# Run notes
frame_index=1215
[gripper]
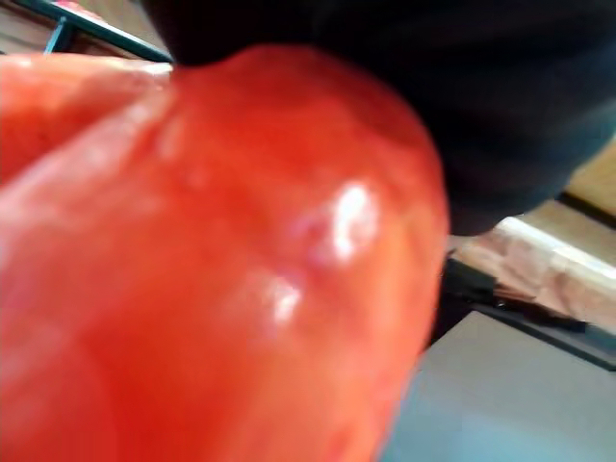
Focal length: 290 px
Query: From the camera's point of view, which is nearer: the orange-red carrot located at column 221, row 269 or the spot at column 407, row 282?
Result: orange-red carrot located at column 221, row 269
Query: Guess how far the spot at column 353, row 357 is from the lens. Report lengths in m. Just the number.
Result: 0.070
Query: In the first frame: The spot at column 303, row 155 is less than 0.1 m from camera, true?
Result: yes
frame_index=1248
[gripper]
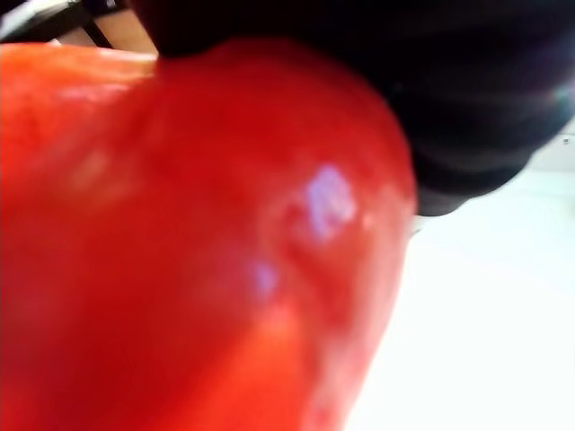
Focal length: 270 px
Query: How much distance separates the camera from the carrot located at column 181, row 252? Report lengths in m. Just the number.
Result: 0.051
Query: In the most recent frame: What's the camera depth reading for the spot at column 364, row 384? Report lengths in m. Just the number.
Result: 0.088
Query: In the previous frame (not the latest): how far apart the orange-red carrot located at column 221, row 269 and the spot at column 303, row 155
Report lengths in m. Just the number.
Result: 0.029
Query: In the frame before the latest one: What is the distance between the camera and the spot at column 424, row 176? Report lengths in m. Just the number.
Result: 0.068
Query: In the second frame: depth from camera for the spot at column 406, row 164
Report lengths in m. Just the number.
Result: 0.075
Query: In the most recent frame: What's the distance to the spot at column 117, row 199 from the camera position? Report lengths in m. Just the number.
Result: 0.051
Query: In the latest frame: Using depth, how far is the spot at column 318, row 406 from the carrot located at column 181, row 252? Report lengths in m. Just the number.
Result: 0.050
